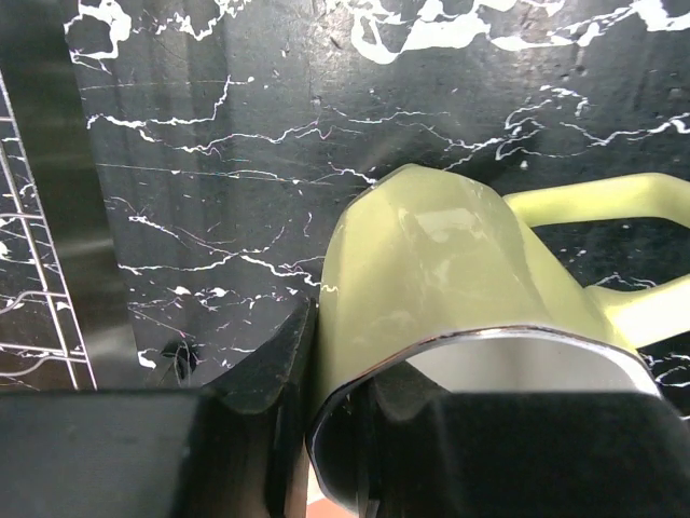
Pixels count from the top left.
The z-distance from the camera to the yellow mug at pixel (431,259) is 0.10 m.
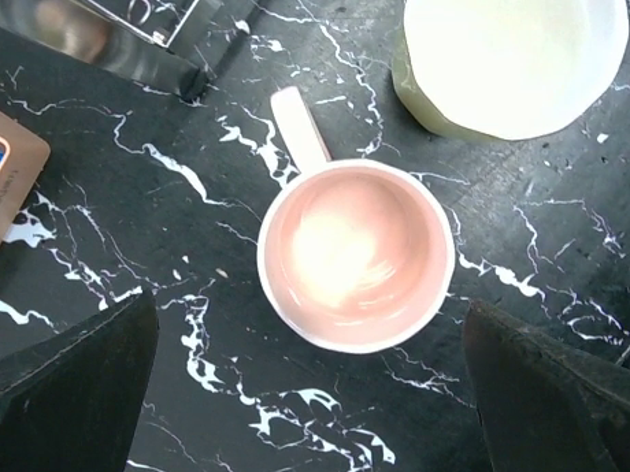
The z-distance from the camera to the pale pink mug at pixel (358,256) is 0.33 m.
